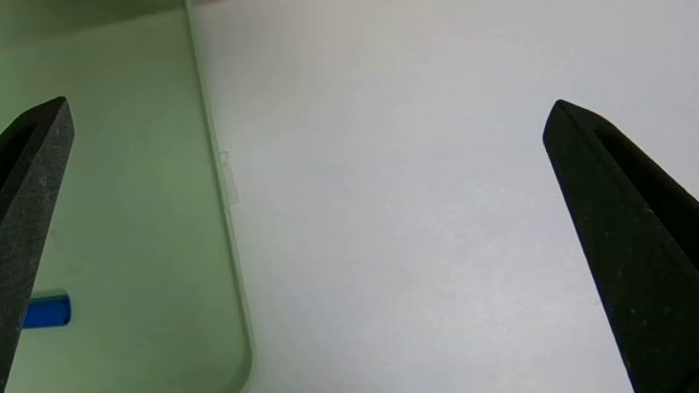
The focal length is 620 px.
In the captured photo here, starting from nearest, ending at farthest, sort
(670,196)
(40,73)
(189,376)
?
(670,196), (40,73), (189,376)

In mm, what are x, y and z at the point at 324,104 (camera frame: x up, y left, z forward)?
(52, 15, 352)

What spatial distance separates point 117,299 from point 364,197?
0.517 ft

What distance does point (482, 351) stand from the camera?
0.373 meters

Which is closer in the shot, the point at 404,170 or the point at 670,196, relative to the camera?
the point at 670,196

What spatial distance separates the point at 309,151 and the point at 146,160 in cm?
9.5

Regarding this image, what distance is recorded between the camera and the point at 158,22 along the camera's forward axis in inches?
13.37

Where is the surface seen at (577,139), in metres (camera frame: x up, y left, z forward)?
(0.010, -0.037, 0.108)

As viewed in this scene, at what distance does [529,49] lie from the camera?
35.6cm

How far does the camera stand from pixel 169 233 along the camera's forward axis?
35.4 centimetres

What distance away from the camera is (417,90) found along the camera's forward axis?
0.354 meters

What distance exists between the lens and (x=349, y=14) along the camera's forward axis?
34.7 centimetres

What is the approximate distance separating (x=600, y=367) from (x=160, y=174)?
0.271 m

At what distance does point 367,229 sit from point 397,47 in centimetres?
10.4

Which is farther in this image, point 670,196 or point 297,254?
point 297,254

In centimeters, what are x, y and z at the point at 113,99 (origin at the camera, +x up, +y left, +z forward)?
(5.6, 13.7, 34.3)

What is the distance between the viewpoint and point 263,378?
0.368 meters

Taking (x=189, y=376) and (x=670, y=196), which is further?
(x=189, y=376)

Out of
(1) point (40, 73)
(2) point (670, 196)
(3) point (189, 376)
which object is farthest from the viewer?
(3) point (189, 376)

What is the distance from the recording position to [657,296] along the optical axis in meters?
0.087

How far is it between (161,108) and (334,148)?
0.336 feet

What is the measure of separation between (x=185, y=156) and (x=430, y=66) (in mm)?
148

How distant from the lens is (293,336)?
36.6 cm
